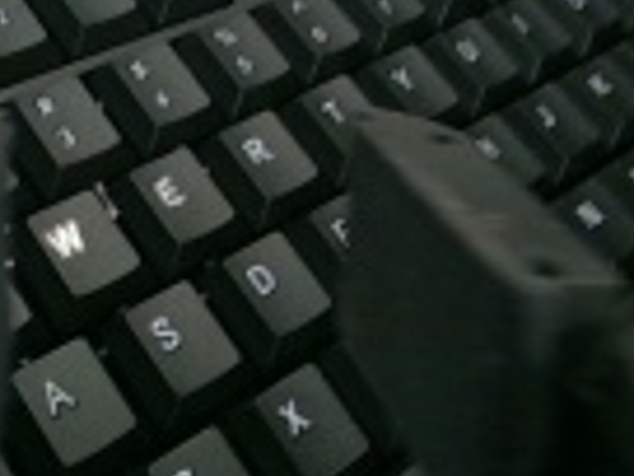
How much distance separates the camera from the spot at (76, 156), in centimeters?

14.9 cm

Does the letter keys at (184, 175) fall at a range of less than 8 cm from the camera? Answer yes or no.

no

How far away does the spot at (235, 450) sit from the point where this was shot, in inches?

5.7 in

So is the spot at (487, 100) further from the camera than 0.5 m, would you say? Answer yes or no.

no

